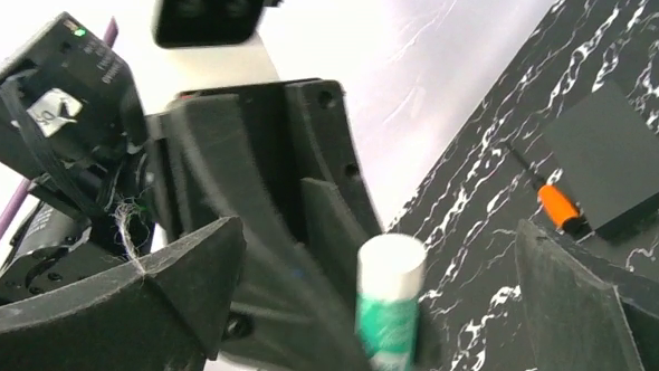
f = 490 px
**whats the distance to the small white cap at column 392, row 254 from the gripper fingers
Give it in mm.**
Roughly 9 millimetres.

